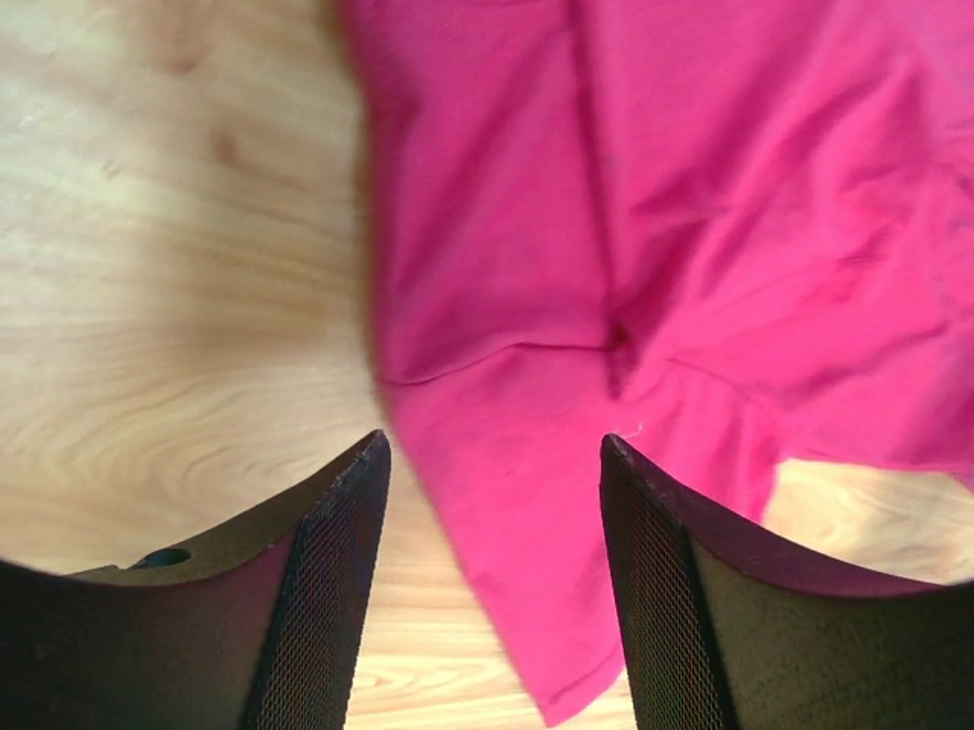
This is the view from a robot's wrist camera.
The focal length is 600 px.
| gripper tip distance to the pink cloth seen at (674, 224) (mm) | 110 |
